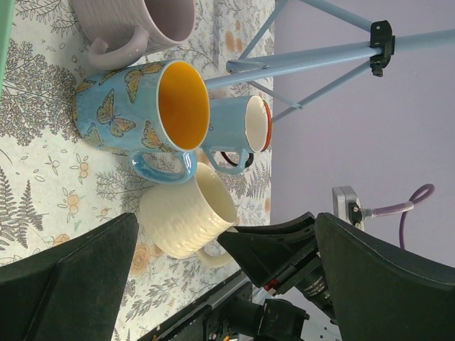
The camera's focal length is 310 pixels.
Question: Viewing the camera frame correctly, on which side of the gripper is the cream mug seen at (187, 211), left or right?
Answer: left

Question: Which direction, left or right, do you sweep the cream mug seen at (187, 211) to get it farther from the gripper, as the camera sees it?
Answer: left

